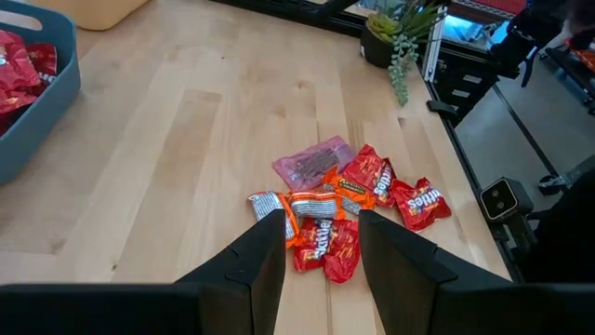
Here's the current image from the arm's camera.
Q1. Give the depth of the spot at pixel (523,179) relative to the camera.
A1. 1940mm

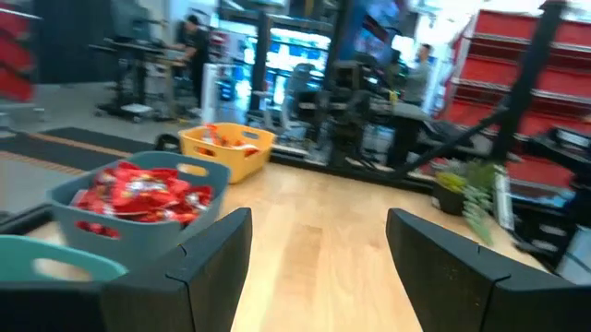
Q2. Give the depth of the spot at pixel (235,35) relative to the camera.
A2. 4279mm

